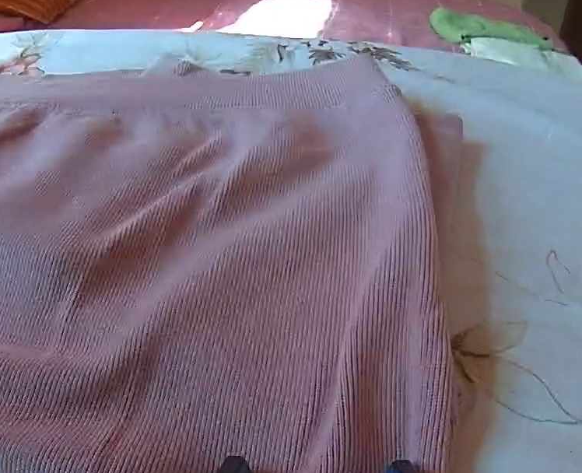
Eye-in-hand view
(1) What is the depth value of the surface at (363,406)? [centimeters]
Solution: 16.2 cm.
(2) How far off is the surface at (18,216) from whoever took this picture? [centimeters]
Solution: 22.1 cm.
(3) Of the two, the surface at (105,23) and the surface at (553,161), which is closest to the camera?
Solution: The surface at (553,161).
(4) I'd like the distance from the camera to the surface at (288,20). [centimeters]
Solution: 132.7 cm.
